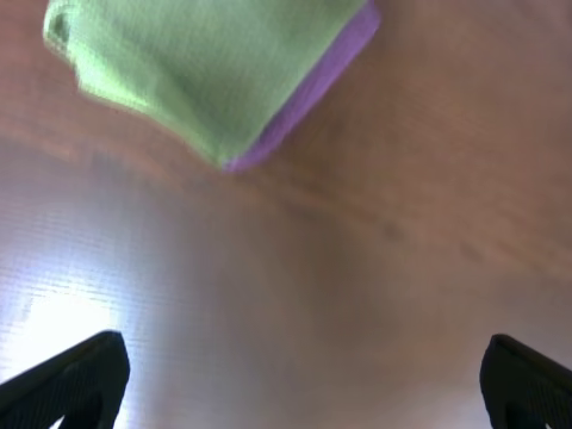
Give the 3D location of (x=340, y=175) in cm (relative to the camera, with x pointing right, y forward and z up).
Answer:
(4.2, 29.9, 3.0)

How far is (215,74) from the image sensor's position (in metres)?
0.207

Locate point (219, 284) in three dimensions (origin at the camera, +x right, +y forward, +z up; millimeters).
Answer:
(-48, 284, -51)

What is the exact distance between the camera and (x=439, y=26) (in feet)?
1.002

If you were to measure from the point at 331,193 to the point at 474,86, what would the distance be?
0.158 meters

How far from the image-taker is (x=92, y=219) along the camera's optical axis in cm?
25.5

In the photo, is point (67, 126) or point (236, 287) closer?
point (67, 126)

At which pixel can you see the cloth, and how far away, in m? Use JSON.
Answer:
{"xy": [197, 64], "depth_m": 0.203}

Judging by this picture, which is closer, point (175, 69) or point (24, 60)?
point (175, 69)

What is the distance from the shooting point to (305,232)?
29.7 centimetres

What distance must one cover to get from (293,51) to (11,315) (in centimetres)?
23.9

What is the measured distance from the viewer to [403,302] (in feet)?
1.085

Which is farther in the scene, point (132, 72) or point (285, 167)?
point (285, 167)

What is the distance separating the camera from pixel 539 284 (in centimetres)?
37.3

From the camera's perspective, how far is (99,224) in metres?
0.257

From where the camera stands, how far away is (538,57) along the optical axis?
33.7 cm

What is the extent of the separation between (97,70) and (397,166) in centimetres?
22.0

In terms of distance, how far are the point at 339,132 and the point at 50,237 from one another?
0.210m
